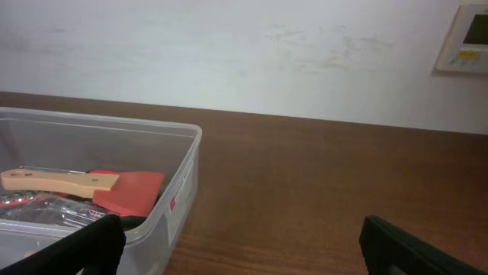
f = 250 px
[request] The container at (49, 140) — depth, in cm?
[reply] 36.8 centimeters
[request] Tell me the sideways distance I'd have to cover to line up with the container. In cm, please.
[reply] left 29.0 centimeters
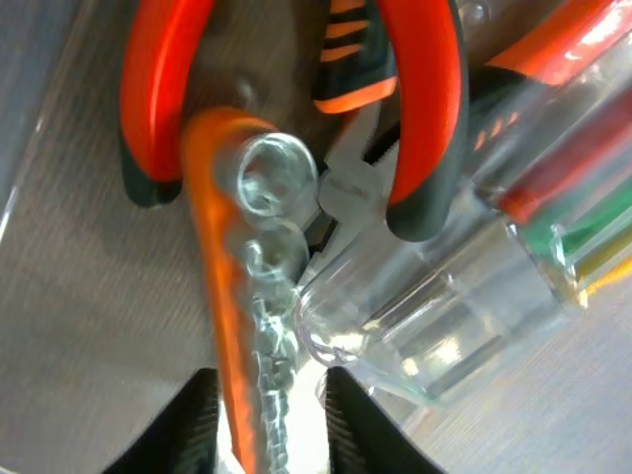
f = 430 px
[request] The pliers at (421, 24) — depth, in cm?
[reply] 6.8 centimeters
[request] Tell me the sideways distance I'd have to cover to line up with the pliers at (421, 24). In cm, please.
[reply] right 2.4 centimeters
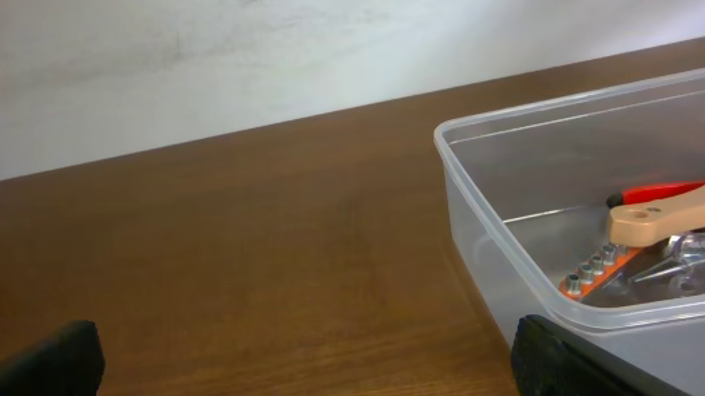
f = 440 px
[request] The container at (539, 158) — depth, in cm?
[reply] 33.2 centimeters
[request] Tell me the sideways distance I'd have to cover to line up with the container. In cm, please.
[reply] right 17.7 centimeters
